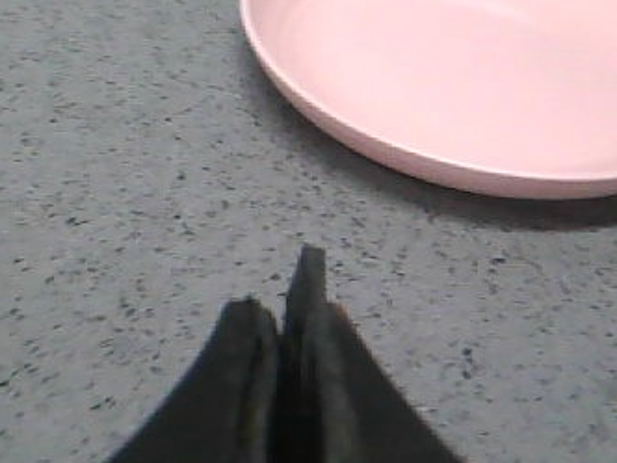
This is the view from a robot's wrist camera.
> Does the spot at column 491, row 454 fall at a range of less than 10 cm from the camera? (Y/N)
N
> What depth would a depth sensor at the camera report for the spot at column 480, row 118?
34.4 cm, roughly.
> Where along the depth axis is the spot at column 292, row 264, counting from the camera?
Somewhere near 28.3 cm.
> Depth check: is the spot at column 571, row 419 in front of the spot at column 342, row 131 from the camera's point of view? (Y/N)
Y
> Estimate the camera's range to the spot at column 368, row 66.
Somewhere near 36.3 cm.
